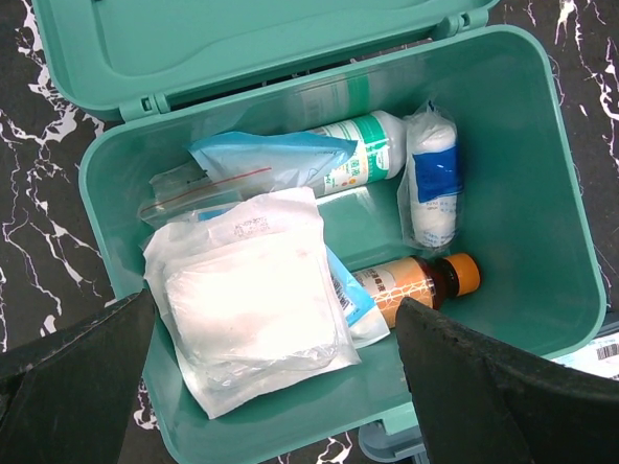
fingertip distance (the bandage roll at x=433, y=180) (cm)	15.9
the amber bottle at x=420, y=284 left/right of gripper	right
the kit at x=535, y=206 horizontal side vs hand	right
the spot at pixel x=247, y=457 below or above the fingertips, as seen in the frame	below
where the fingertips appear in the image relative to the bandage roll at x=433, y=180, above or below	below
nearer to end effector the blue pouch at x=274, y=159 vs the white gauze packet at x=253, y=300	white gauze packet
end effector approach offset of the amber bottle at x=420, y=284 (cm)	7.4
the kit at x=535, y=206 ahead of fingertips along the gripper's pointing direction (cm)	7.5
